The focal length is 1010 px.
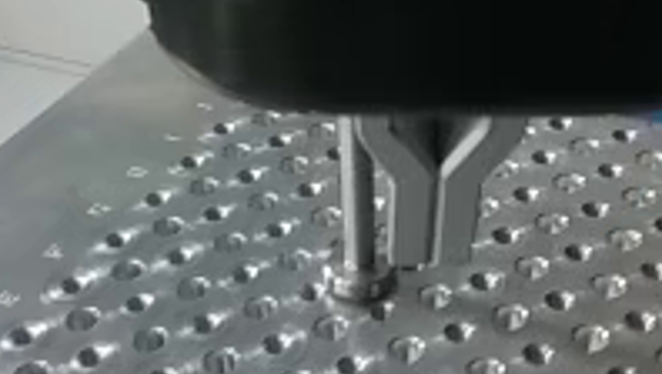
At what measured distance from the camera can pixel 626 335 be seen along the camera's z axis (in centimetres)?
24.7

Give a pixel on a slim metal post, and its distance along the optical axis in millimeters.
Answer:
(356, 198), 248 millimeters

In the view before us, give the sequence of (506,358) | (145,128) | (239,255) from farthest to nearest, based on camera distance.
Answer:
(145,128), (239,255), (506,358)

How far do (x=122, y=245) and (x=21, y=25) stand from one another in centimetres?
155.6

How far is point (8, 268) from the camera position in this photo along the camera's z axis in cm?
27.8

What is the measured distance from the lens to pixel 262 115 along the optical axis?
13.22 inches

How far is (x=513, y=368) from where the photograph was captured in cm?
24.0

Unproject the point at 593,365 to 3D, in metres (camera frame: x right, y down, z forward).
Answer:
(0.062, 0.042, 0.239)

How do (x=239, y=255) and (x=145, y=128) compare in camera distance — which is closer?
(x=239, y=255)

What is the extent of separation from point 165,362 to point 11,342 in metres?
0.041

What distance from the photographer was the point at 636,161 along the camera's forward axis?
0.304m

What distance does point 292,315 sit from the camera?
0.847 feet

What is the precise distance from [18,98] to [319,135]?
1495mm

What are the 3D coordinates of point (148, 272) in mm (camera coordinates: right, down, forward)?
(-49, 23, 275)

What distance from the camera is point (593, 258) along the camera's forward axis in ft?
0.884

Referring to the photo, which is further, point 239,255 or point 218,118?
point 218,118

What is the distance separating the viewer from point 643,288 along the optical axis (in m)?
0.259
